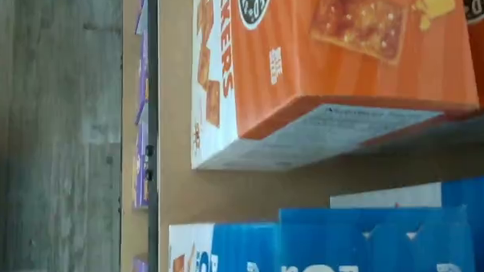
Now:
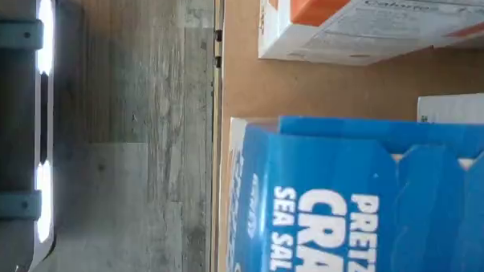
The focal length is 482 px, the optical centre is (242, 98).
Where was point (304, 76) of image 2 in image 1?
[234, 184]
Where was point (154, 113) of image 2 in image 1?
[54, 235]
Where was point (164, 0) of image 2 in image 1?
[67, 117]
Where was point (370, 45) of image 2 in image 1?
[296, 154]
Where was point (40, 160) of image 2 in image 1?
out of view
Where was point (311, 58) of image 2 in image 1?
[242, 167]
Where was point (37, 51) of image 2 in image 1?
out of view
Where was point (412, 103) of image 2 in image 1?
[325, 202]
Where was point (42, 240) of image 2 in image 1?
out of view
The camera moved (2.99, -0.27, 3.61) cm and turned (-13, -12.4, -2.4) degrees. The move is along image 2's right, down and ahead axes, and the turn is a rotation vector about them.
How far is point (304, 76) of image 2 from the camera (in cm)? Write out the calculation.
Same point in image 1: (234, 184)
Lens distortion: small
Corrected for the turn = (234, 184) rotated by (13, 12.4, 2.4) degrees = (338, 76)
Disparity in x = 338 − 304 = 34 px
Pixels from centre = 338 − 242 = 96 px
Depth = (focal length × move right − pixels from centre × move ahead) ÷ disparity = (482 × 2.99 − 96 × 3.61) ÷ 34 = (1441.18 − 346.56) ÷ 34 = 1094.62 ÷ 34 = 32.2 cm
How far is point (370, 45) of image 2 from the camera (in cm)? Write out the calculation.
Same point in image 1: (296, 154)
Lens distortion: small
Corrected for the turn = (296, 154) rotated by (13, 12.4, 2.4) degrees = (406, 48)
Disparity in x = 406 − 370 = 36 px
Pixels from centre = 406 − 242 = 164 px
Depth = (focal length × move right − pixels from centre × move ahead) ÷ disparity = (482 × 2.99 − 164 × 3.61) ÷ 36 = (1441.18 − 592.04) ÷ 36 = 849.14 ÷ 36 = 23.6 cm
